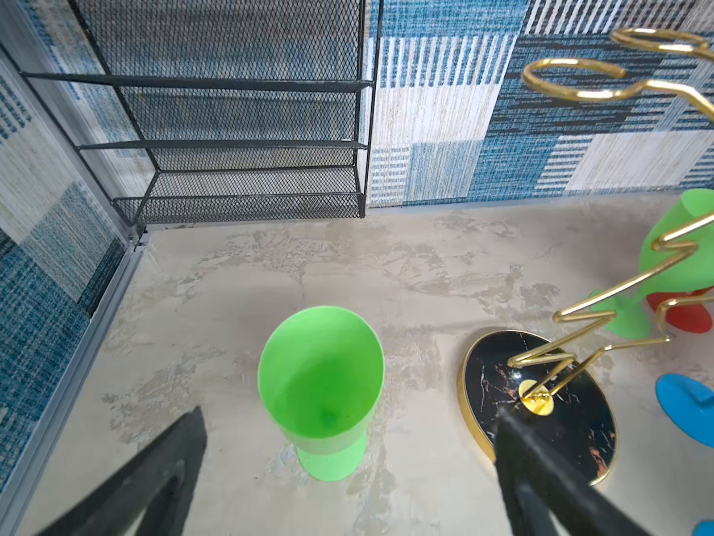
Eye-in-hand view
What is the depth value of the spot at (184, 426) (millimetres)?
83 millimetres.
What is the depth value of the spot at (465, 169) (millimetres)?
565 millimetres.
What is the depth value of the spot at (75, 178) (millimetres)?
435 millimetres.
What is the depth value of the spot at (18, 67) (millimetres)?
346 millimetres.
